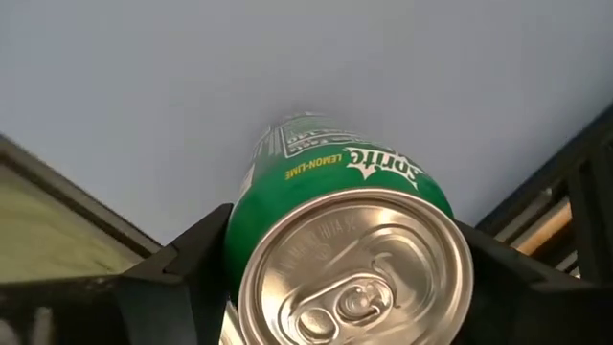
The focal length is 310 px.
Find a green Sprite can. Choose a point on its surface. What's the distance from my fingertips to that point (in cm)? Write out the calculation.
Where the fingertips would meet: pixel (341, 227), depth ≈ 10.9 cm
Green Sprite can: pixel (348, 254), depth ≈ 6.9 cm
Ahead = object depth - fingertip depth = 6.9 - 10.9 = -4.0 cm
Right of the fingertips ≈ -0.2 cm
Down from the fingertips ≈ -0.1 cm
Distance = √(ahead² + right² + down²) = √((-4.0)² + (-0.2)² + (-0.1)²) = 4.0 cm
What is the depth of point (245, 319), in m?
0.068
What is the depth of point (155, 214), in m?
0.151
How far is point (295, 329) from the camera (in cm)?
7.0
